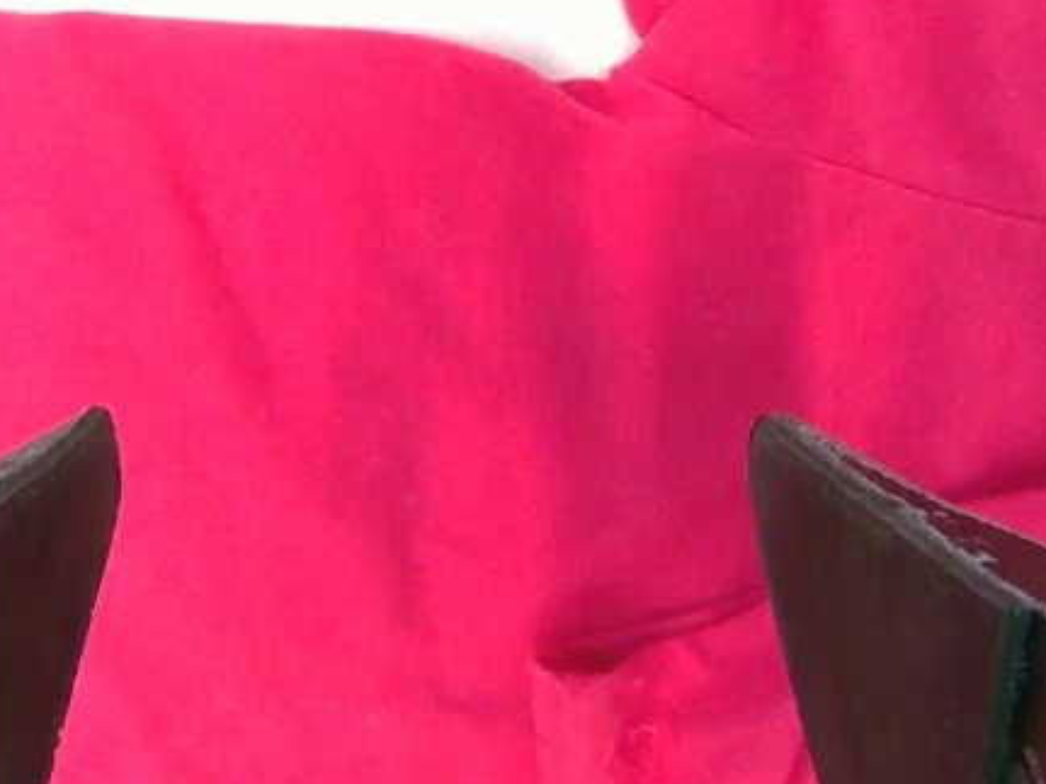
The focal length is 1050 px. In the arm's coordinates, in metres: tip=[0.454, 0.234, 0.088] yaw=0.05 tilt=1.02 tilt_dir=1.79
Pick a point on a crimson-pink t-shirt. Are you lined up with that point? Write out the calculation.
Crimson-pink t-shirt: pixel (1005, 190)
Where the gripper would land if it went straight down: (520, 436)
Error right in the image ≈ 0.090 m
Error up in the image ≈ 0.045 m
Image right, in the arm's axes = (cos(yaw), sin(yaw)) = (cos(0.05), sin(0.05)) = (0.999, 0.050)
Image up, in the arm's axes = (-sin(yaw), cos(yaw)) = (-0.050, 0.999)
Move = error right · image right + error up · image up = 0.090 · (0.999, 0.050) + 0.045 · (-0.050, 0.999) = (0.088, 0.049) m
Goal = tip + move = (0.454, 0.234) + (0.088, 0.049) = (0.542, 0.283) m
Length of the move = √(0.088² + 0.049²) = 0.101 m
Lined up (within 0.02 m)? 0.101 ≥ 0.02, so no
